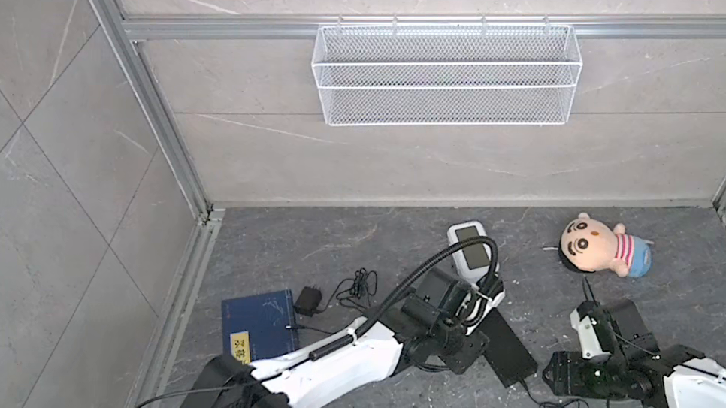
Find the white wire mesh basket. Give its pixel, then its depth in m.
(514, 80), 0.904 m
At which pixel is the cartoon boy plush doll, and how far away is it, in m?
(589, 243), 1.054 m
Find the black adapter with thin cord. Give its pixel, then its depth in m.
(356, 293), 1.073 m
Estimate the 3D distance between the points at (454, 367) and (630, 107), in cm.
64.2
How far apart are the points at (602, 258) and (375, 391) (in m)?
0.497
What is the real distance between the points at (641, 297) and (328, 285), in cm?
61.8
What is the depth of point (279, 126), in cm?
110.4
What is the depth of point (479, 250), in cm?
109.9
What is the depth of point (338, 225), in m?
1.201
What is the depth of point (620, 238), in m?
1.087
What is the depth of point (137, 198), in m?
1.015
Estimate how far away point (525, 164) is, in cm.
118.6
